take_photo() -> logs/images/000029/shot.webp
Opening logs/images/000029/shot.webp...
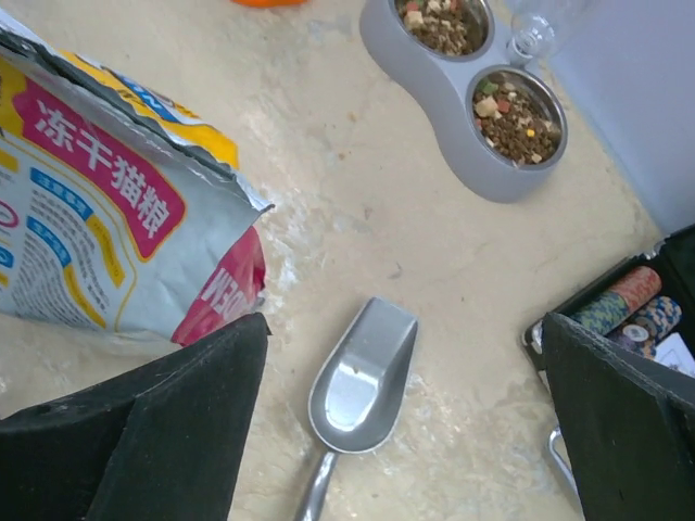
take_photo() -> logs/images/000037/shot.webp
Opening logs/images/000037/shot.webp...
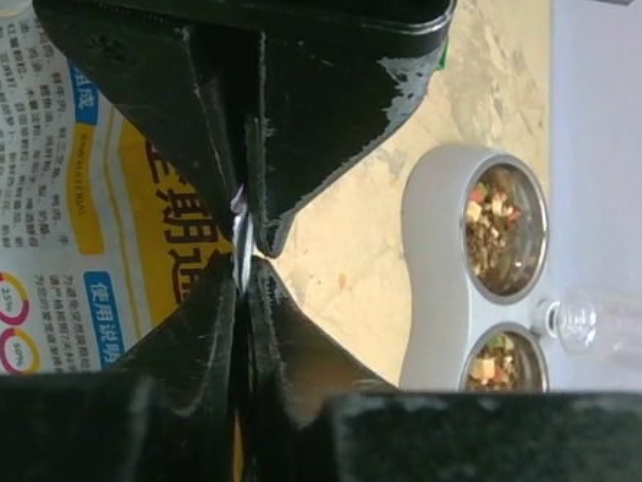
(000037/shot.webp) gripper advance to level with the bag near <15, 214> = 4.7 cm
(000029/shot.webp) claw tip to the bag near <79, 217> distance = 16.9 cm
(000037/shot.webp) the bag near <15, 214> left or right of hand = left
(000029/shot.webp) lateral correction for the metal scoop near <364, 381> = left
